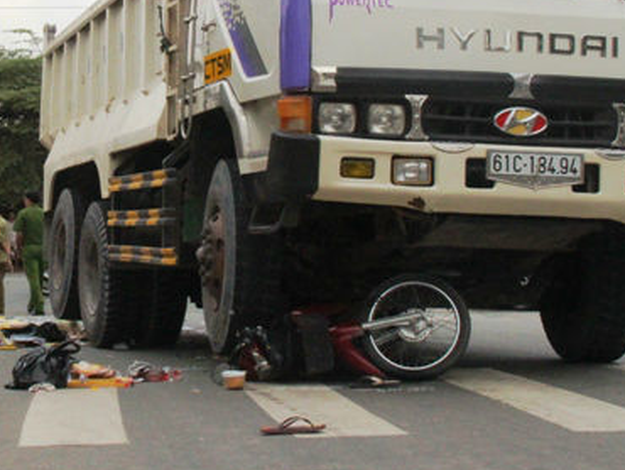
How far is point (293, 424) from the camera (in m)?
6.365
